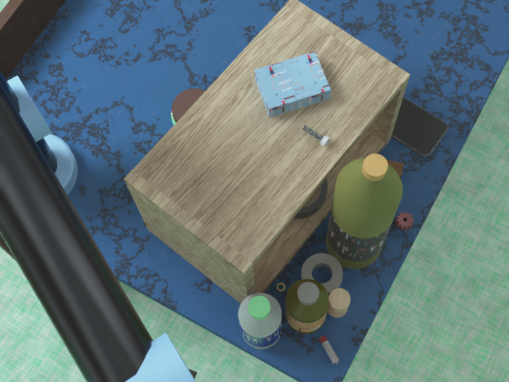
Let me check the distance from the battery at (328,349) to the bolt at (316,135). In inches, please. Around 13.1 in.
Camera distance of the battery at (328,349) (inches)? Around 47.6 in.
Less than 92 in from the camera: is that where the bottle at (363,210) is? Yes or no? Yes.
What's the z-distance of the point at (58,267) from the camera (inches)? Around 29.2 in.
